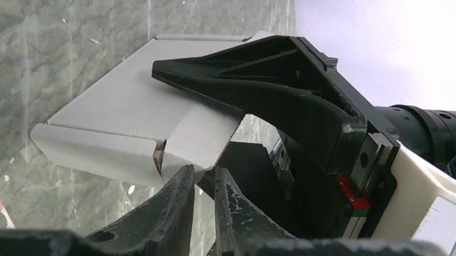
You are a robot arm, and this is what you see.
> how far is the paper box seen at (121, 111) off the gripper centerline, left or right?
left by 4.8 cm
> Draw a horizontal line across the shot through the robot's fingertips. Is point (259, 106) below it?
no
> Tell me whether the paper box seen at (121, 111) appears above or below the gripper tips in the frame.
above
